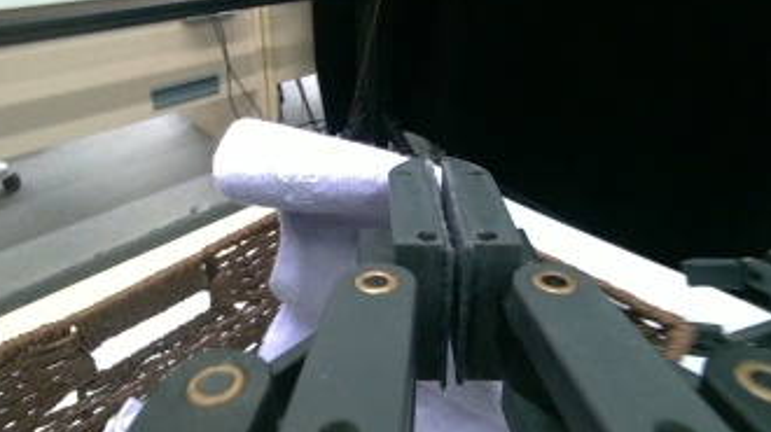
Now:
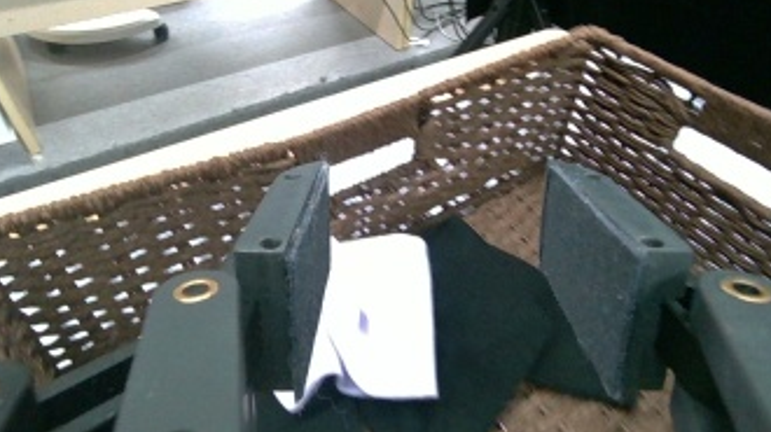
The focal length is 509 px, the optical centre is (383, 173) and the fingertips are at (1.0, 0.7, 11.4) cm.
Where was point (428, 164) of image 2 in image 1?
[228, 310]
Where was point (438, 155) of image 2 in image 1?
[236, 300]
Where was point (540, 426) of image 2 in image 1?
out of view
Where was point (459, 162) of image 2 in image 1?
[259, 301]
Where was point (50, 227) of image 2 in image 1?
out of view
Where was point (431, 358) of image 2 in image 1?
out of view
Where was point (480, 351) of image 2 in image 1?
out of view
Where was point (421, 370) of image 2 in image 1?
out of view
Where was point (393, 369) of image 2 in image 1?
out of view
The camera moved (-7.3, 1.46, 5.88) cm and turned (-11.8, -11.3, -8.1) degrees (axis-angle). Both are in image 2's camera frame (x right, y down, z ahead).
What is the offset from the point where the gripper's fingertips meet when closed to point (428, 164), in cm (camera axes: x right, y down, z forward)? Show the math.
In image 1: (228, 310)
Lens distortion: small
With the camera's turn undone = (228, 310) rotated by (11.8, 11.3, 8.1) degrees = (326, 184)
Shift in x = 326 - 428 = -102 px
Pixels from centre = 326 - 383 = -57 px
Depth = (focal length * move right - pixels from centre * move ahead) / shift = (509 * (-7.3) - (-57) * 5.88) / (-102) = (-3715.7 - (-335.16)) / (-102) = -3380.54 / (-102) = 33.1 cm
Right of the camera = (x - centre x) * depth / focal length = (428 - 383) * 33.1 / 509 = 2.9 cm
Down from the camera = (y - centre y) * depth / focal length = (164 - 173) * 33.1 / 509 = -0.6 cm
From the fingertips = (right, down, depth) - fingertips = (2.9, -0.6, 33.1) - (1.0, 0.7, 11.4) = (1.9, -1.3, 21.7) cm
Between the fingers? no
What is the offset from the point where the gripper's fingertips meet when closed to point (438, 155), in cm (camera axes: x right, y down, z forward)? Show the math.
In image 1: (236, 300)
Lens distortion: small
With the camera's turn undone = (236, 300) rotated by (11.8, 11.3, 8.1) degrees = (334, 176)
Shift in x = 334 - 438 = -104 px
Pixels from centre = 334 - 383 = -49 px
Depth = (focal length * move right - pixels from centre * move ahead) / shift = (509 * (-7.3) - (-49) * 5.88) / (-104) = (-3715.7 - (-288.12)) / (-104) = -3427.58 / (-104) = 33.0 cm
Right of the camera = (x - centre x) * depth / focal length = (438 - 383) * 33.0 / 509 = 3.6 cm
Down from the camera = (y - centre y) * depth / focal length = (155 - 173) * 33.0 / 509 = -1.2 cm
From the fingertips = (right, down, depth) - fingertips = (3.6, -1.2, 33.0) - (1.0, 0.7, 11.4) = (2.6, -1.9, 21.6) cm
Between the fingers? no
